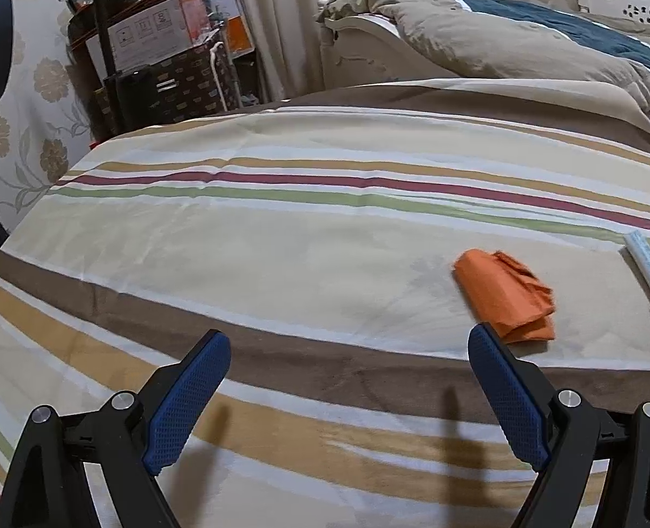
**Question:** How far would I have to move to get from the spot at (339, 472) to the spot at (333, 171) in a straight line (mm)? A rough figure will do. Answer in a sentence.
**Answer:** The distance separating the spot at (339, 472) and the spot at (333, 171) is roughly 194 mm.

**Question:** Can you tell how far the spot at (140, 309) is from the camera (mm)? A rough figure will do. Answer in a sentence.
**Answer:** Measured from the camera, the spot at (140, 309) is 175 mm away.

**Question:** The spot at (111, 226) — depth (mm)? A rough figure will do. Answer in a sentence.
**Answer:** Along the camera's viewing axis, the spot at (111, 226) is 235 mm out.

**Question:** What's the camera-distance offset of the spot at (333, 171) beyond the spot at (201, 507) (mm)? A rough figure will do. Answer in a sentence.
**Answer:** In this image, the spot at (333, 171) is behind the spot at (201, 507) by roughly 134 mm.

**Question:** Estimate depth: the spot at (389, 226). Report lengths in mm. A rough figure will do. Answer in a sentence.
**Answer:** Measured from the camera, the spot at (389, 226) is 191 mm away.

